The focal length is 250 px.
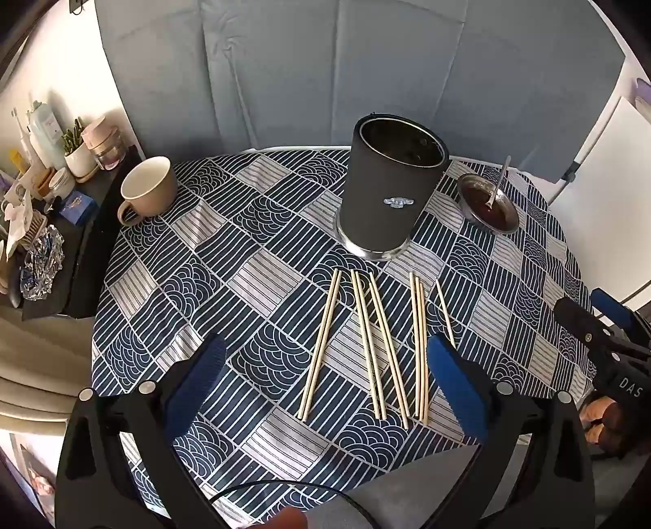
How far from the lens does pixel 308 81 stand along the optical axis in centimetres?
33.1

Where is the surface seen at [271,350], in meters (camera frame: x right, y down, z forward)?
(-0.063, 0.102, 0.285)

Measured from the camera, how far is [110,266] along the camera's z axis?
30.7 cm

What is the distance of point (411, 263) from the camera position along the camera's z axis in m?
0.356

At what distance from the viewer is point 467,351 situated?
296 millimetres

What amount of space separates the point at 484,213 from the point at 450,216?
0.080m

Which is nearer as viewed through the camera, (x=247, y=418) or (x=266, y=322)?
(x=247, y=418)

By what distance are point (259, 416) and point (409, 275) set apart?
272 mm

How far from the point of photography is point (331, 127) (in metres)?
0.425

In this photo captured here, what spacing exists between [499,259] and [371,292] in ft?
0.878

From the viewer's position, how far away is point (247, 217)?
1.217 ft

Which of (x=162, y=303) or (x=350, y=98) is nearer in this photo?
(x=162, y=303)

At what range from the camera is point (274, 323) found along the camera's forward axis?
300 mm

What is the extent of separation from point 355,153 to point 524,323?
1.269 ft

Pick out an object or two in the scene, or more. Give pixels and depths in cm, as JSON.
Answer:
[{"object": "desk", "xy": [171, 281], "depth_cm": 31.3}, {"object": "grey padded panel", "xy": [309, 73], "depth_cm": 31.8}]

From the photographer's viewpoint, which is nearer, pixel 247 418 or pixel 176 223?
pixel 247 418

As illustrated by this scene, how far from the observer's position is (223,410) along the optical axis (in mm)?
241

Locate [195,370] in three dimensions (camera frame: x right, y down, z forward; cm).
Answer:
(-5.0, 4.0, 8.2)
